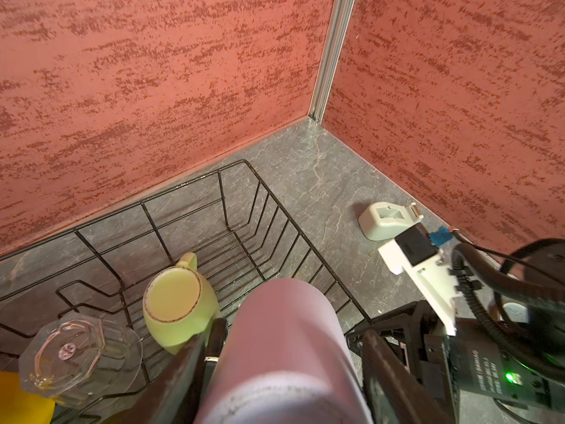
point-to-point distance pixel (x=539, y=312)–pixel (x=342, y=187) (inches): 16.5
pixel (x=88, y=183) range from camera (inches): 16.0
estimated depth of pixel (x=539, y=312) (inches): 5.9
farther-by pixel (x=297, y=217) vs pixel (x=495, y=342) (inches): 11.8
pixel (x=342, y=187) depth (inches): 21.8
